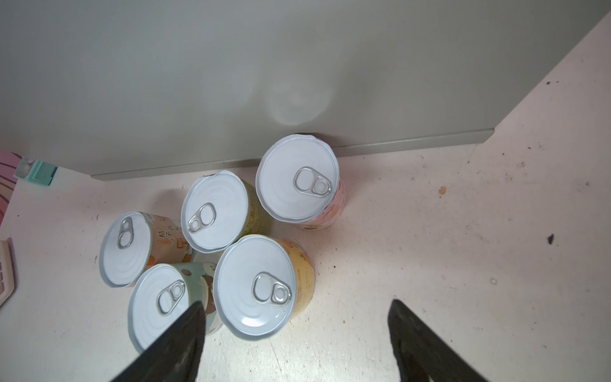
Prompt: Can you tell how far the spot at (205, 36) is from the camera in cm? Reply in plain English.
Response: Seen from the camera, the spot at (205, 36) lies at a depth of 11.2 cm.

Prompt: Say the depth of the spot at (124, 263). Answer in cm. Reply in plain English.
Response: The distance between the lens and the spot at (124, 263) is 22.4 cm.

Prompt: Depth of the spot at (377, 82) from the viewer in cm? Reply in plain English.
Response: The spot at (377, 82) sits 13.7 cm from the camera.

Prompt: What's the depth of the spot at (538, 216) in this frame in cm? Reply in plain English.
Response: In this image, the depth of the spot at (538, 216) is roughly 17.2 cm.

